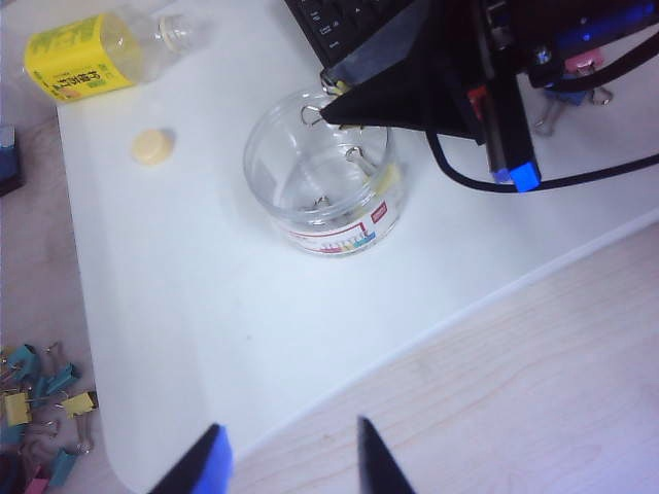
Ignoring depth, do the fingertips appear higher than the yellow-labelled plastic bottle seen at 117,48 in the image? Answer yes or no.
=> No
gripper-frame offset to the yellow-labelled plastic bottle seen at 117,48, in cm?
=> 19.7 cm left, then 3.1 cm up, then 40.0 cm forward
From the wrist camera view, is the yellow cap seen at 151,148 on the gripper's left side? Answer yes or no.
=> Yes
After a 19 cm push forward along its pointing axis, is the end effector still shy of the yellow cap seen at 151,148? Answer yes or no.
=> Yes
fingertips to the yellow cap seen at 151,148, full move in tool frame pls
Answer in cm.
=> 15.9 cm left, then 4.5 cm down, then 34.0 cm forward
